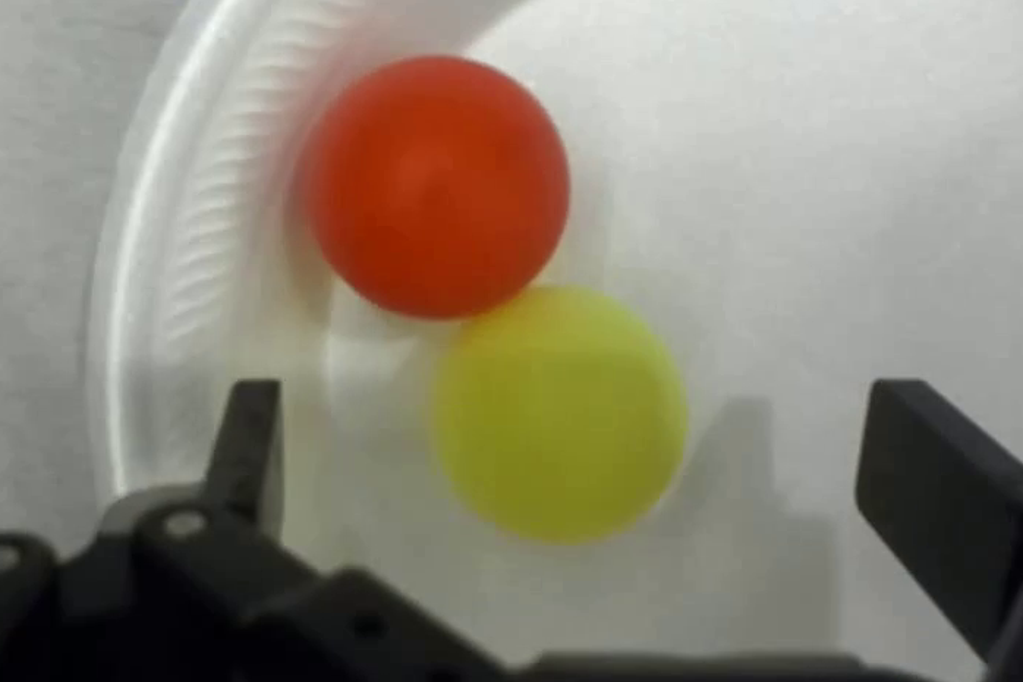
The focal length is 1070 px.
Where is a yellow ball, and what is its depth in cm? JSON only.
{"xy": [560, 414], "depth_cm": 16.8}
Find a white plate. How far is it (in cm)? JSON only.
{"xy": [925, 189], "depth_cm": 18.1}
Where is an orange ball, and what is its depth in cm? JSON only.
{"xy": [437, 185], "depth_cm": 15.2}
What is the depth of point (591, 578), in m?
0.197
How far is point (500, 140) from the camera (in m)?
0.153
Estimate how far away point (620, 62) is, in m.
0.178
